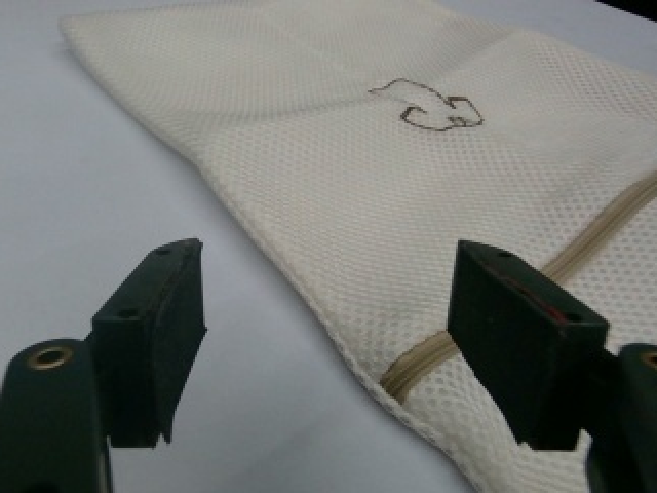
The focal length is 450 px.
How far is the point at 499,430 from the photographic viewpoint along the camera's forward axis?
168 mm

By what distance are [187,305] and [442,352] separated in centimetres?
12.5

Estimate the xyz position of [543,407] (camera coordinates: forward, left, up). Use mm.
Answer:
(76, -35, -26)

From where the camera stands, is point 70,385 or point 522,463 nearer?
point 70,385

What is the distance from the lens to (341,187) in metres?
0.241

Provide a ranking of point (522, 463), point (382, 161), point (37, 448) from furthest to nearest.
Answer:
point (382, 161) → point (522, 463) → point (37, 448)

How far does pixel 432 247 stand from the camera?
226 mm

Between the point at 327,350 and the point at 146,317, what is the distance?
0.125m

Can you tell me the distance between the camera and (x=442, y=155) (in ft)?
0.898

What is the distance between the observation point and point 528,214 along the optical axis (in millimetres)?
250

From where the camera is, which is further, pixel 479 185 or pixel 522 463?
pixel 479 185

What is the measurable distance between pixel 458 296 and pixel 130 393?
0.070 meters

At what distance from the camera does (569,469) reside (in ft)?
0.527

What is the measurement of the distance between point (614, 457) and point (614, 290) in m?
0.181

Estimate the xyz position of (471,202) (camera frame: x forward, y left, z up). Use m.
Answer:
(0.253, -0.077, 0.024)

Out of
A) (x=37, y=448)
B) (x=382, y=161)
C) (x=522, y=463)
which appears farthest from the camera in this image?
(x=382, y=161)

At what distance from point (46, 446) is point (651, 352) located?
0.274 feet

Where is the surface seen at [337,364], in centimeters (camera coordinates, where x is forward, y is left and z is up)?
(18.2, -0.3, -4.8)

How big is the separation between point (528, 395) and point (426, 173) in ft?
0.644

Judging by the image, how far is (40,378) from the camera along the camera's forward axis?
2.26 inches

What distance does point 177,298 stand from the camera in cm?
7.9

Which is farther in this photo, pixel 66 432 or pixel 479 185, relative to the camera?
pixel 479 185

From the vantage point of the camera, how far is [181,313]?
8.2 cm
